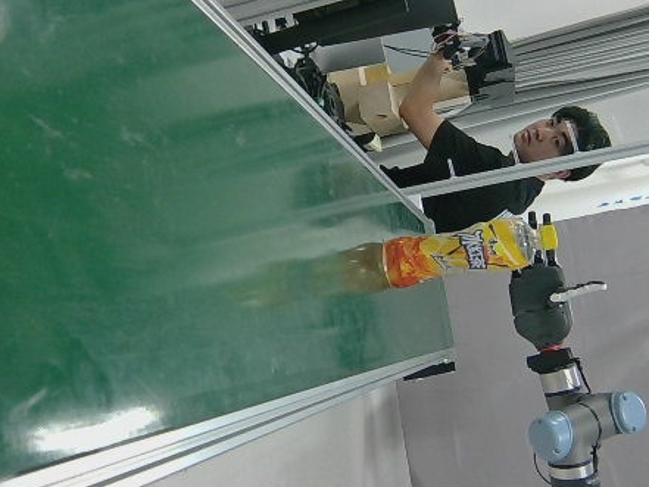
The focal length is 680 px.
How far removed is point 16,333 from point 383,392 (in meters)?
1.445

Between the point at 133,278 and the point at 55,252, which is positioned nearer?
the point at 55,252

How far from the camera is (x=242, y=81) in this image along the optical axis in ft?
1.605

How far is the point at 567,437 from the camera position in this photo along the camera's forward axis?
1.147 m

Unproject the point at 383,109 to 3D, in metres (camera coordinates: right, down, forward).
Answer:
(0.169, -0.385, 1.931)

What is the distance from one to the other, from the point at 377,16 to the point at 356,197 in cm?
55.8

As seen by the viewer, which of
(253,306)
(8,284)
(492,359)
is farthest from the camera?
(492,359)

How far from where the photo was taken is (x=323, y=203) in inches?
25.51

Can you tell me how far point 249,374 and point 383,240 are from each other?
524 millimetres

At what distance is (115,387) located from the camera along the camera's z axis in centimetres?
28.3

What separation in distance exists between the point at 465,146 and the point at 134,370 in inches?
67.13

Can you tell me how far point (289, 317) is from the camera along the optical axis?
49.7 centimetres

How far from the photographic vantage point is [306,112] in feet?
2.160

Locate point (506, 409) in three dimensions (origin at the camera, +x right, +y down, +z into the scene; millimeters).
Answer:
(448, 407, 1666)

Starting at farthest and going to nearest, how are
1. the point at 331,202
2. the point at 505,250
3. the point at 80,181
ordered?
1. the point at 505,250
2. the point at 331,202
3. the point at 80,181

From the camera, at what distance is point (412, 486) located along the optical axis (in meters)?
1.727

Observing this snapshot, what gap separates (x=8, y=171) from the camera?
0.243 m

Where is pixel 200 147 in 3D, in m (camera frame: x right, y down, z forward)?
(-0.073, -0.056, 0.402)

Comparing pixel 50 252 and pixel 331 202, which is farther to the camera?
pixel 331 202

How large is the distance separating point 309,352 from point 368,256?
294 millimetres

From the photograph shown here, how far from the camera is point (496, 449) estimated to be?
1665mm

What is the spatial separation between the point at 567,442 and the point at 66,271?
106.7 cm
